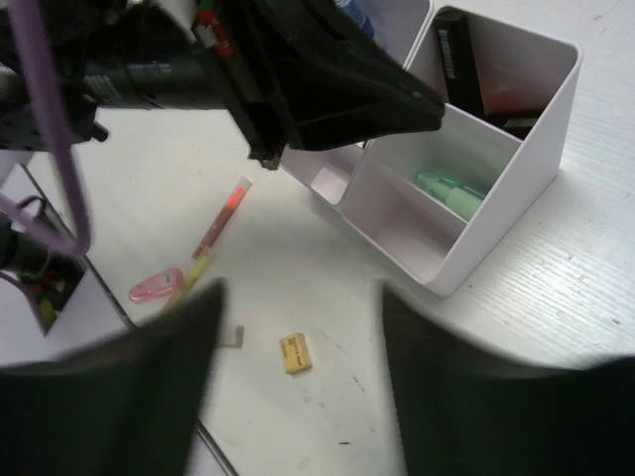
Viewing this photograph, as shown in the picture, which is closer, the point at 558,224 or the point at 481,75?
the point at 481,75

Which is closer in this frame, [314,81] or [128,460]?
[128,460]

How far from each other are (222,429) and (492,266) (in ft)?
0.98

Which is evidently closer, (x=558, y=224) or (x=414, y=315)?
(x=414, y=315)

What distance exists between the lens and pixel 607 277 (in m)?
0.27

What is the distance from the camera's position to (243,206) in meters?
0.46

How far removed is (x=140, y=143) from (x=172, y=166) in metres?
0.10

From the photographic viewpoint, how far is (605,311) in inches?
10.59

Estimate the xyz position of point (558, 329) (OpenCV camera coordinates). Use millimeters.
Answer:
(174, 62, 279)

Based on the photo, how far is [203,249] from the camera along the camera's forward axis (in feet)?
1.51

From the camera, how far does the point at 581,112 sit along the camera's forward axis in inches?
12.30

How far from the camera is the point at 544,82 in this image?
0.23 metres

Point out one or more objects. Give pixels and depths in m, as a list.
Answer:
- pale green marker (448, 191): 0.335 m

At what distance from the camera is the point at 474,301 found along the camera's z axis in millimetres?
311

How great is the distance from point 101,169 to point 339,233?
46.2 centimetres

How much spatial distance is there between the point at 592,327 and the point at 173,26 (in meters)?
0.32

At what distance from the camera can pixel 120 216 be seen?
570mm

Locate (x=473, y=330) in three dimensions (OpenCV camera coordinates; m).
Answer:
(0.123, 0.069, 0.306)
